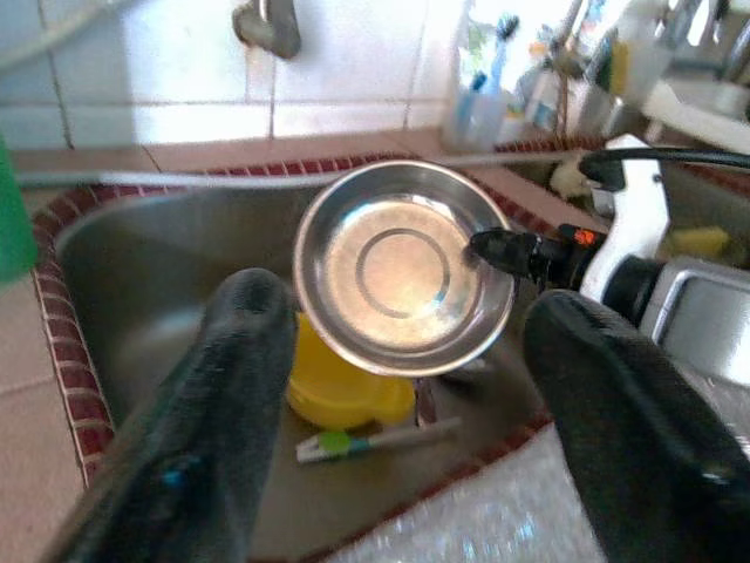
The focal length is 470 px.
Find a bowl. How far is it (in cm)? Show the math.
Location: (394, 290)
Opposite edges: (403, 161), (403, 375)
Size in pixels = 375 − 161 = 214 px
Physical size ≈ 15.3 cm
Depth = focal length × physical size / size in pixels = 470 × 15.3 / 214 = 33.6 cm
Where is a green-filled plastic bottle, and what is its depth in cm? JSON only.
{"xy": [16, 239], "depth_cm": 26.8}
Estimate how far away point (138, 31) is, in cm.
39.4
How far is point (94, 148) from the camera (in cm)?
41.8
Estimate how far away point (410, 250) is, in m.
0.353
